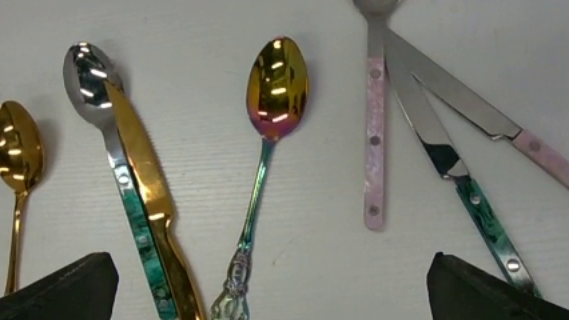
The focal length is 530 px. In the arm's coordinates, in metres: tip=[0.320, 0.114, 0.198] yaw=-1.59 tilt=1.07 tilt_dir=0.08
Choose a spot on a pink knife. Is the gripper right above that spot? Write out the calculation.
Pink knife: pixel (566, 175)
Going straight down, the gripper lands at: (330, 285)
Offset right in the picture ≈ 0.146 m
Offset up in the picture ≈ 0.065 m
Picture right, in the arm's axes = (cos(yaw), sin(yaw)) = (cos(-1.59), sin(-1.59)) = (-0.019, -1.000)
Picture up, in the arm's axes = (-sin(yaw), cos(yaw)) = (1.000, -0.019)
Move = offset right × picture right + offset up × picture up = 0.146 × (-0.019, -1.000) + 0.065 × (1.000, -0.019) = (0.062, -0.147) m
Goal = tip + move = (0.320, 0.114) + (0.062, -0.147) = (0.382, -0.033) m
Distance to move = √(0.062² + (-0.147)²) = 0.160 m
Lined up (within 0.02 m)? 0.160 ≥ 0.02, so no
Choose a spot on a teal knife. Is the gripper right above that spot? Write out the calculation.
Teal knife: pixel (484, 219)
Going straight down, the gripper lands at: (330, 285)
Offset right in the picture ≈ 0.096 m
Offset up in the picture ≈ 0.040 m
Picture right, in the arm's axes = (cos(yaw), sin(yaw)) = (cos(-1.59), sin(-1.59)) = (-0.019, -1.000)
Picture up, in the arm's axes = (-sin(yaw), cos(yaw)) = (1.000, -0.019)
Move = offset right × picture right + offset up × picture up = 0.096 × (-0.019, -1.000) + 0.040 × (1.000, -0.019) = (0.038, -0.097) m
Goal = tip + move = (0.320, 0.114) + (0.038, -0.097) = (0.358, 0.017) m
Distance to move = √(0.038² + (-0.097)²) = 0.104 m
Lined up (within 0.02 m)? 0.104 ≥ 0.02, so no
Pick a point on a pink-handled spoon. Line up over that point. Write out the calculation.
Pink-handled spoon: pixel (377, 128)
Going straight down, the gripper lands at: (330, 285)
Offset right in the picture ≈ 0.034 m
Offset up in the picture ≈ 0.102 m
Picture right, in the arm's axes = (cos(yaw), sin(yaw)) = (cos(-1.59), sin(-1.59)) = (-0.019, -1.000)
Picture up, in the arm's axes = (-sin(yaw), cos(yaw)) = (1.000, -0.019)
Move = offset right × picture right + offset up × picture up = 0.034 × (-0.019, -1.000) + 0.102 × (1.000, -0.019) = (0.101, -0.036) m
Goal = tip + move = (0.320, 0.114) + (0.101, -0.036) = (0.421, 0.078) m
Distance to move = √(0.101² + (-0.036)²) = 0.107 m
Already lined up (within 0.02 m)? 0.107 ≥ 0.02, so no
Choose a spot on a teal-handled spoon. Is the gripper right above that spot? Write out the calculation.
Teal-handled spoon: pixel (128, 202)
Going straight down, the gripper lands at: (330, 285)
Offset right in the picture ≈ -0.137 m
Offset up in the picture ≈ 0.058 m
Picture right, in the arm's axes = (cos(yaw), sin(yaw)) = (cos(-1.59), sin(-1.59)) = (-0.019, -1.000)
Picture up, in the arm's axes = (-sin(yaw), cos(yaw)) = (1.000, -0.019)
Move = offset right × picture right + offset up × picture up = -0.137 × (-0.019, -1.000) + 0.058 × (1.000, -0.019) = (0.061, 0.136) m
Goal = tip + move = (0.320, 0.114) + (0.061, 0.136) = (0.381, 0.250) m
Distance to move = √(0.061² + 0.136²) = 0.149 m
Lined up (within 0.02 m)? 0.149 ≥ 0.02, so no
